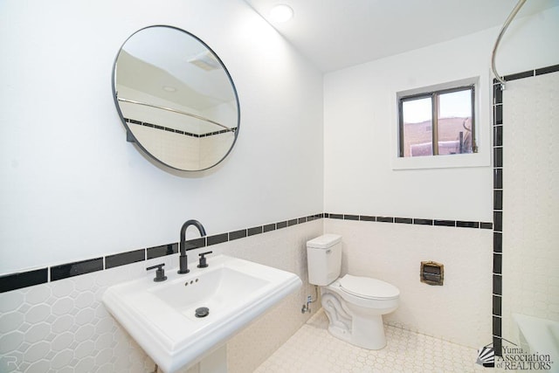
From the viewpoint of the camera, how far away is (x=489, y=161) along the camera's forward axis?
1.79m

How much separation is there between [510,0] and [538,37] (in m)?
0.37

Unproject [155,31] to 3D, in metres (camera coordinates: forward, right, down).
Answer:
(1.08, -0.55, -0.70)

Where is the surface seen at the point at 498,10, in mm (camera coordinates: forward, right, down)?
(1611, 1463, -1180)

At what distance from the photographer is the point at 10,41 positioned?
726 mm

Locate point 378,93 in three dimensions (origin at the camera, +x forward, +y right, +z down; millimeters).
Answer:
(2227, 916, -864)

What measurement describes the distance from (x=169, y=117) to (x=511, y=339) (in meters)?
2.61

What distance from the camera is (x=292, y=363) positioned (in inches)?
65.8

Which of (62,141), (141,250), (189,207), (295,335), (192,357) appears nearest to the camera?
(192,357)

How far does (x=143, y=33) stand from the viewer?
1.04 metres

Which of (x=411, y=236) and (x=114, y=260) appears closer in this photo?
(x=114, y=260)

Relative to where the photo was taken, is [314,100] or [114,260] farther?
[314,100]

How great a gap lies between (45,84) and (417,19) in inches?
84.8

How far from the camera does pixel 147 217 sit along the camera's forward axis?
105cm

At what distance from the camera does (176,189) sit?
1.17 meters

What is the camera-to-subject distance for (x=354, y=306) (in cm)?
184

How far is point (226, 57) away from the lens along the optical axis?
1429 mm

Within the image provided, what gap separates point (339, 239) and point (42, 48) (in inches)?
84.5

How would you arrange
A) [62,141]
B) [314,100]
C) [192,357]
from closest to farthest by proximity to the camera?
1. [192,357]
2. [62,141]
3. [314,100]

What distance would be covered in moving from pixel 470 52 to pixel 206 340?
255cm

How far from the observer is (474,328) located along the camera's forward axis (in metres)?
1.84

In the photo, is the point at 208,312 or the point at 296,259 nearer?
the point at 208,312

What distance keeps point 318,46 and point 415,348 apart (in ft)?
8.32
